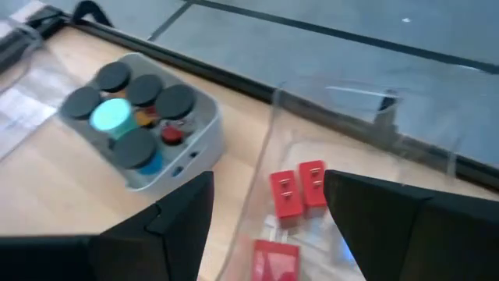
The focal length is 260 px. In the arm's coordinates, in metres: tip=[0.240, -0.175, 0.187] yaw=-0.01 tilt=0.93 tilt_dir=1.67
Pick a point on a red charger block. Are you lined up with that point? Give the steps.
Red charger block: pixel (276, 256)
Spot straight below the gripper: (286, 250)
Error right in the image ≈ -0.010 m
Error up in the image ≈ -0.005 m
Image right, in the arm's axes = (cos(yaw), sin(yaw)) = (cos(-0.01), sin(-0.01)) = (1.000, -0.010)
Image up, in the arm's axes = (-sin(yaw), cos(yaw)) = (0.010, 1.000)
Move = error right × image right + error up × image up = -0.010 × (1.000, -0.010) + (-0.005) × (0.010, 1.000) = (-0.010, -0.005) m
New position = tip + move = (0.240, -0.175) + (-0.010, -0.005) = (0.230, -0.180) m
Distance to move = √((-0.010)² + (-0.005)²) = 0.011 m
Lined up (within 0.02 m)? 0.011 < 0.02, so yes
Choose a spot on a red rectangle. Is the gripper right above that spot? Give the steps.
Red rectangle: pixel (310, 168)
Spot straight below the gripper: (286, 250)
Error right in the image ≈ 0.031 m
Error up in the image ≈ 0.073 m
Image right, in the arm's axes = (cos(yaw), sin(yaw)) = (cos(-0.01), sin(-0.01)) = (1.000, -0.010)
Image up, in the arm's axes = (-sin(yaw), cos(yaw)) = (0.010, 1.000)
Move = error right × image right + error up × image up = 0.031 × (1.000, -0.010) + 0.073 × (0.010, 1.000) = (0.032, 0.073) m
New position = tip + move = (0.240, -0.175) + (0.032, 0.073) = (0.272, -0.102) m
Distance to move = √(0.032² + 0.073²) = 0.080 m
Lined up (within 0.02 m)? 0.080 ≥ 0.02, so no
